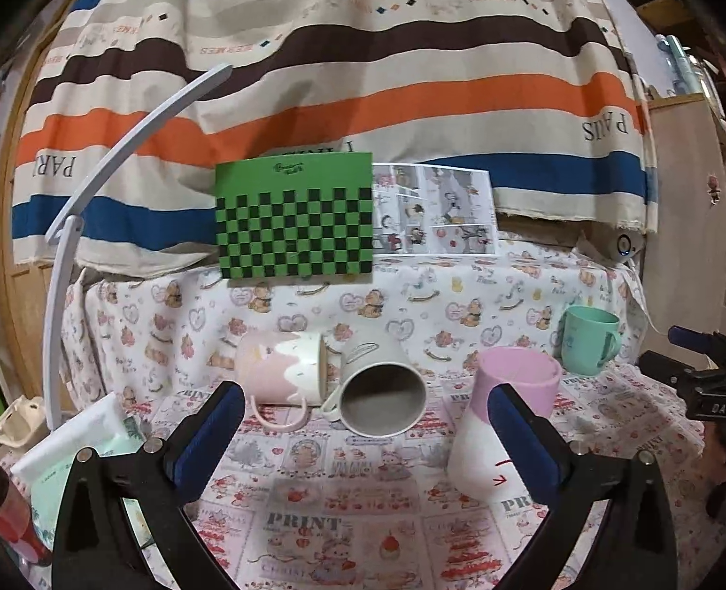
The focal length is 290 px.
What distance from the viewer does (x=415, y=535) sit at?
14.4 cm

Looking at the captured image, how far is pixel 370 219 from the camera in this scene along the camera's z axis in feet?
0.97

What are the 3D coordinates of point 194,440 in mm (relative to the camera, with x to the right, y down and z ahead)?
(-50, 42, 66)

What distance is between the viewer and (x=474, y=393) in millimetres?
178

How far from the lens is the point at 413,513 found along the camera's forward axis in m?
0.16

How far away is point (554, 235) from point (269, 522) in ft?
2.04

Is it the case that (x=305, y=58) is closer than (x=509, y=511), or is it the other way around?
(x=509, y=511)

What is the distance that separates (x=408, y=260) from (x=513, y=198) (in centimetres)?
22.9

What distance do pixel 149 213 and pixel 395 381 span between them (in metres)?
0.39

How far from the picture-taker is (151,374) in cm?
34.6

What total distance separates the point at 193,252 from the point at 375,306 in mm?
267

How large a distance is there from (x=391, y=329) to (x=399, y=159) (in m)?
0.28

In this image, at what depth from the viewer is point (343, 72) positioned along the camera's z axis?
1.104 ft

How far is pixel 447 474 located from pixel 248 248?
0.29 metres

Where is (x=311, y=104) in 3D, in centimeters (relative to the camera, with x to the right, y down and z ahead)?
(-7.2, -26.5, 33.4)

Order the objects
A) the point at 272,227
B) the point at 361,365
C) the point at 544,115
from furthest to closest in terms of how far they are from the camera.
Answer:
the point at 544,115
the point at 272,227
the point at 361,365

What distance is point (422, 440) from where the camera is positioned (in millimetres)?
246

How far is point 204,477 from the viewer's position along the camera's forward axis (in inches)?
2.56

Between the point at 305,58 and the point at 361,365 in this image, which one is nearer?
the point at 361,365

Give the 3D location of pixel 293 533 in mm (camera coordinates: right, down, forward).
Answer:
(-48, 164, 144)

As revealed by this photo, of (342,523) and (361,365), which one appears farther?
(361,365)

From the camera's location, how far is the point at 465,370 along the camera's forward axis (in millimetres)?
378

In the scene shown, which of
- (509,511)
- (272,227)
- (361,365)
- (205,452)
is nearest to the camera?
(205,452)
